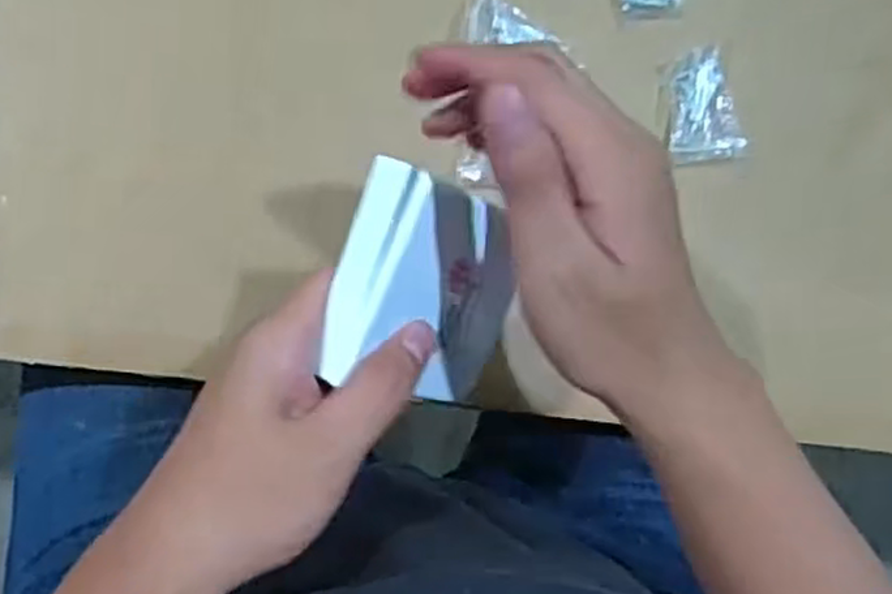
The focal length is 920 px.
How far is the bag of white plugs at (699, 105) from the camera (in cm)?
50.7
